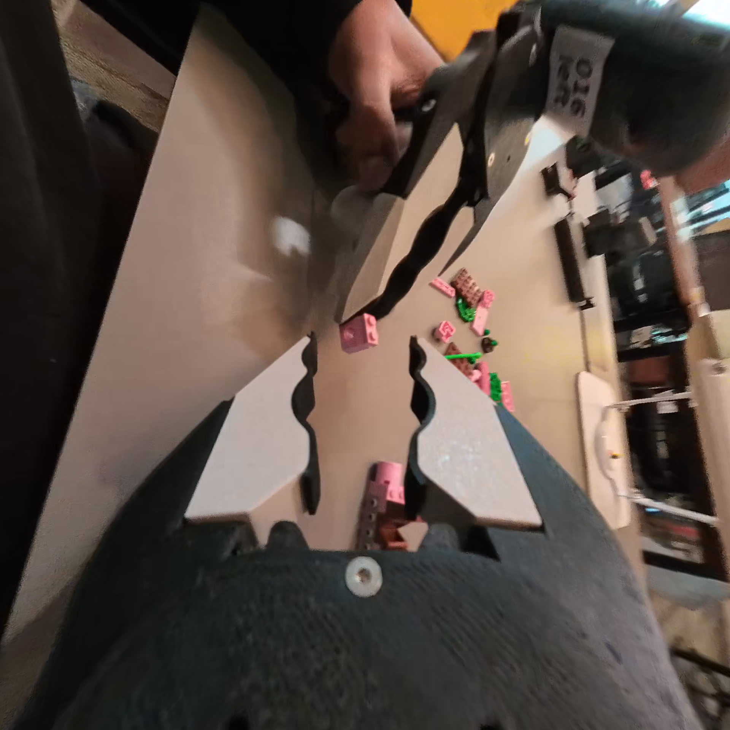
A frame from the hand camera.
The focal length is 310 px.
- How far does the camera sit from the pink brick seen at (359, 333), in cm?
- 15.6 cm.
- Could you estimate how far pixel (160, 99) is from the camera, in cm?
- 73.3 cm.
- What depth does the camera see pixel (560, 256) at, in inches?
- 19.2 in.
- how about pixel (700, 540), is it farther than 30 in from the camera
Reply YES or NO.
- YES.
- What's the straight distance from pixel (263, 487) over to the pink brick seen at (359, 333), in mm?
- 100 mm.
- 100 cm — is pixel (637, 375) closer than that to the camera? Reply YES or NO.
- NO.
